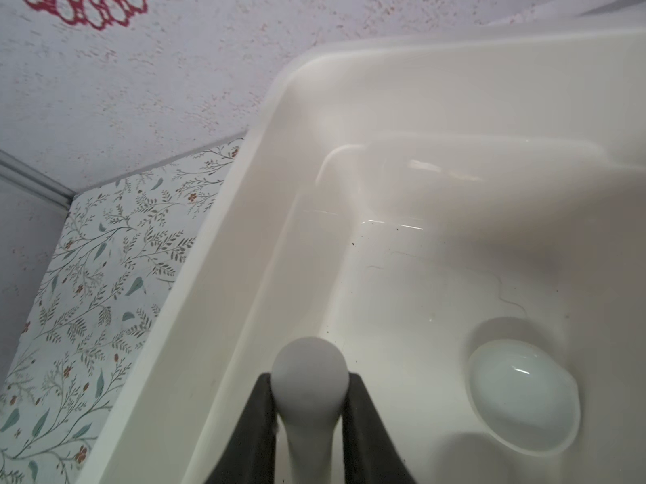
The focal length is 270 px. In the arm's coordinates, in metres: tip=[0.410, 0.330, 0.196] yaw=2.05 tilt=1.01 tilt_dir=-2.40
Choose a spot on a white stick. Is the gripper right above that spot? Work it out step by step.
White stick: pixel (310, 369)
Spot straight below the gripper: (307, 390)
Offset right in the picture ≈ 0.007 m
Offset up in the picture ≈ 0.005 m
Picture right, in the arm's axes = (cos(yaw), sin(yaw)) = (cos(2.05), sin(2.05)) = (-0.461, 0.887)
Picture up, in the arm's axes = (-sin(yaw), cos(yaw)) = (-0.887, -0.461)
Move = offset right * picture right + offset up * picture up = 0.007 * (-0.461, 0.887) + 0.005 * (-0.887, -0.461) = (-0.008, 0.004) m
New position = tip + move = (0.410, 0.330) + (-0.008, 0.004) = (0.402, 0.334) m
Distance to move = sqrt((-0.008)^2 + 0.004^2) = 0.009 m
Lined up (within 0.02 m)? 0.009 < 0.02, so yes
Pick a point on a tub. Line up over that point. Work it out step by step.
Tub: pixel (396, 227)
Spot straight below the gripper: (307, 390)
Offset right in the picture ≈ 0.033 m
Offset up in the picture ≈ 0.144 m
Picture right, in the arm's axes = (cos(yaw), sin(yaw)) = (cos(2.05), sin(2.05)) = (-0.461, 0.887)
Picture up, in the arm's axes = (-sin(yaw), cos(yaw)) = (-0.887, -0.461)
Move = offset right * picture right + offset up * picture up = 0.033 * (-0.461, 0.887) + 0.144 * (-0.887, -0.461) = (-0.143, -0.037) m
New position = tip + move = (0.410, 0.330) + (-0.143, -0.037) = (0.267, 0.293) m
Distance to move = sqrt((-0.143)^2 + (-0.037)^2) = 0.148 m
Lined up already (within 0.02 m)? 0.148 >= 0.02, so no
